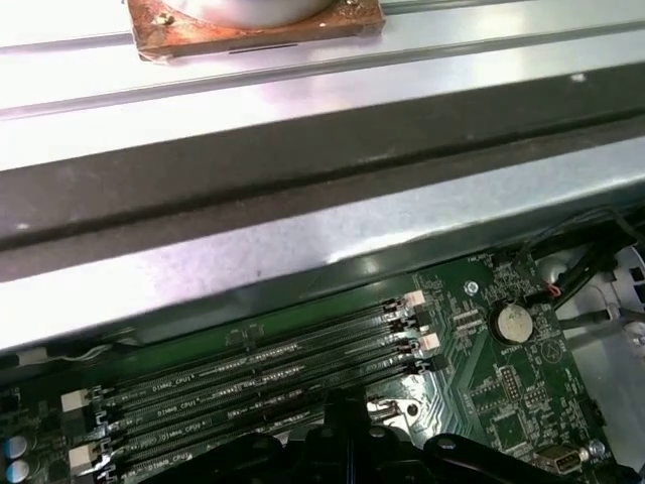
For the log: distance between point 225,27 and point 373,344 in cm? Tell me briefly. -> The direct distance between point 225,27 and point 373,344 works out to 20.7 cm.
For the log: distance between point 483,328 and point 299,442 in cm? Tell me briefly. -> The direct distance between point 483,328 and point 299,442 works out to 13.5 cm.
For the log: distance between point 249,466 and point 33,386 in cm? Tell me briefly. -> The direct distance between point 249,466 and point 33,386 works out to 12.5 cm.
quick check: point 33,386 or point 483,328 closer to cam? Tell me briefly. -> Comparing how far point 33,386 and point 483,328 are from the camera, the nearer is point 33,386.
